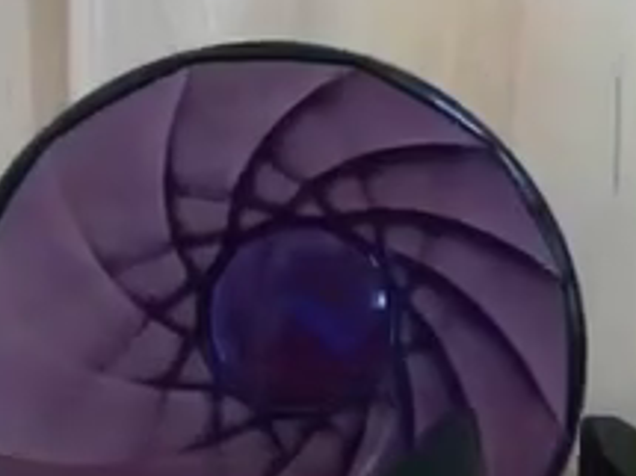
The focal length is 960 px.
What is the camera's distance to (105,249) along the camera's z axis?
5.54 inches

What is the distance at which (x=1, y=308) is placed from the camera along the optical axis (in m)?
0.139

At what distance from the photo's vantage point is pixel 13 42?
29.9 cm

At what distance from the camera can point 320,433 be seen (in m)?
0.139

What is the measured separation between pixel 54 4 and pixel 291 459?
0.203m

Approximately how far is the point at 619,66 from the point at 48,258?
0.706 ft

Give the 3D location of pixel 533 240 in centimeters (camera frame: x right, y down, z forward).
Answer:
(3.2, 0.0, 13.8)

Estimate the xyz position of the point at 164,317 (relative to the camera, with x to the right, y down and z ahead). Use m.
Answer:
(-0.021, 0.012, 0.141)

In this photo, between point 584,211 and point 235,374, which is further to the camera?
point 584,211

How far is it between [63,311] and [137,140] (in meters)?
0.026

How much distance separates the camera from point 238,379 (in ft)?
0.461

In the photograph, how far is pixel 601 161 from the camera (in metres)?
0.297

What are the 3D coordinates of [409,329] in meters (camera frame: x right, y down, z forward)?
(0.014, 0.013, 0.139)

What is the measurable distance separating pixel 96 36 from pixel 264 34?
0.050 meters

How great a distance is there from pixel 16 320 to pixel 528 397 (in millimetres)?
73

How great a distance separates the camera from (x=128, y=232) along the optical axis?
141 millimetres

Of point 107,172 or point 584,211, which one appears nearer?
point 107,172

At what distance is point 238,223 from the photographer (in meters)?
0.141

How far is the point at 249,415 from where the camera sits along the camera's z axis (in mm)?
140

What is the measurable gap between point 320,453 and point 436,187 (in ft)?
0.138

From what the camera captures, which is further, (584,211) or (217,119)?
(584,211)
